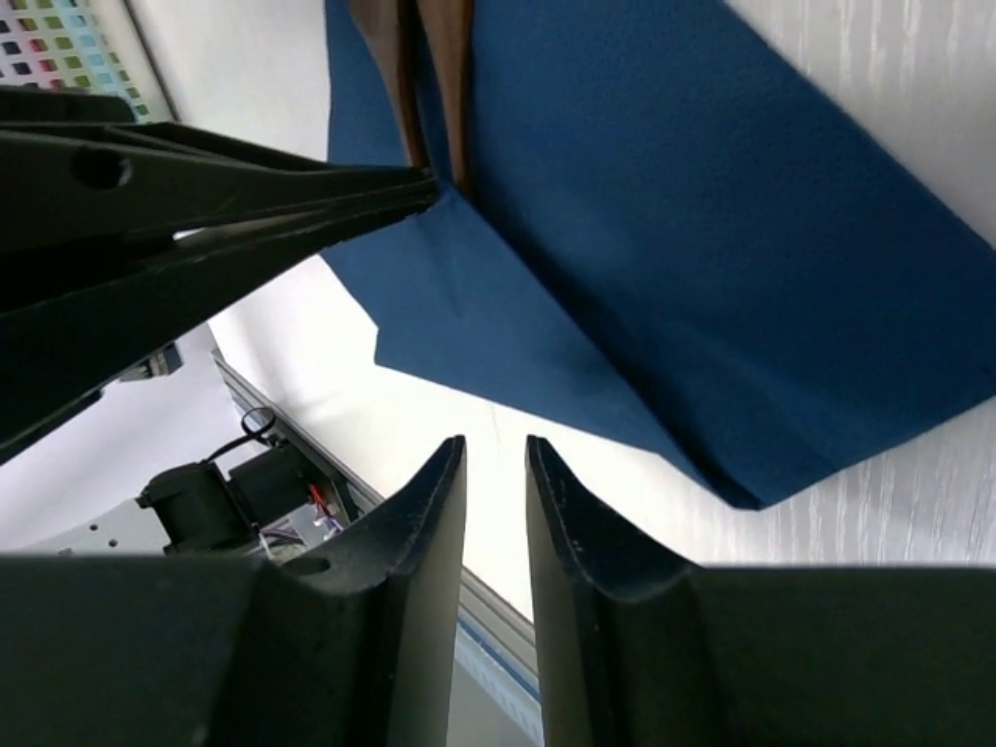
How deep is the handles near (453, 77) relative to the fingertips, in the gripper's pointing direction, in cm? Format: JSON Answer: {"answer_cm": 8}
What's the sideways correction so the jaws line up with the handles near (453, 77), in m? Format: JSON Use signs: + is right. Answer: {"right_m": -0.01}
